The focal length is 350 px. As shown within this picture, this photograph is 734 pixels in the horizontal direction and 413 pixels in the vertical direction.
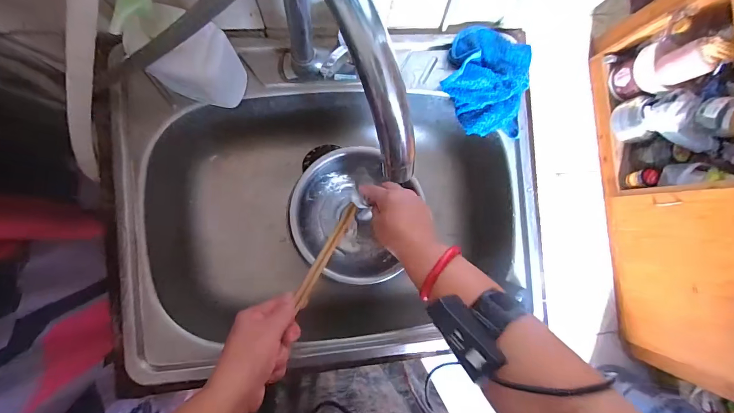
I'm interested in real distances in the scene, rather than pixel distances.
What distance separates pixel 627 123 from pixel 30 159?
138.0cm

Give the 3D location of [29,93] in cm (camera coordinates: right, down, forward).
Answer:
(-40.5, -13.6, 41.4)

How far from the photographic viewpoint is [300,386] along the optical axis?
56.0 cm

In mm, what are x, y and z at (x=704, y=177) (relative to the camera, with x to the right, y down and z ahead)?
(955, -82, 976)

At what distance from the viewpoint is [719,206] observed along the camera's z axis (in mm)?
859

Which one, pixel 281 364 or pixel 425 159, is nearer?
pixel 281 364

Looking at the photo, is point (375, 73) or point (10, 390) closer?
point (375, 73)

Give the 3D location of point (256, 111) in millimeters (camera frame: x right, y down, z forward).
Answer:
(-173, -149, 539)

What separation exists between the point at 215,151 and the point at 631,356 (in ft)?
4.72

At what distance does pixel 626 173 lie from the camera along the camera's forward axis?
1.15 metres

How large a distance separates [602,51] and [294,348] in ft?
4.46

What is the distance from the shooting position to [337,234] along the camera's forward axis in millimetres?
471

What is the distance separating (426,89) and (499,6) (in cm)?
111.9

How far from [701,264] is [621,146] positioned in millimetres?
423

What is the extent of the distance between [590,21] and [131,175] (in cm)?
144.5

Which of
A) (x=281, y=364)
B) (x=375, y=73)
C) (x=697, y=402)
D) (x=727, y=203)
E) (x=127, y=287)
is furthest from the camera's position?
(x=697, y=402)

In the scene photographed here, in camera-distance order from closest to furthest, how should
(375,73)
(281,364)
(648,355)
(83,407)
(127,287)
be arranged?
(375,73), (281,364), (127,287), (83,407), (648,355)

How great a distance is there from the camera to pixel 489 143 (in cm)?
49.3

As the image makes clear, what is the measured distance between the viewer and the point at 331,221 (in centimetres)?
50.7

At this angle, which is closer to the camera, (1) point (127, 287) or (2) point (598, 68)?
(1) point (127, 287)

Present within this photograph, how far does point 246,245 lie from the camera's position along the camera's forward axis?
22.43 inches

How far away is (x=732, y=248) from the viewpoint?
843 mm

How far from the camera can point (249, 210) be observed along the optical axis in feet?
1.87
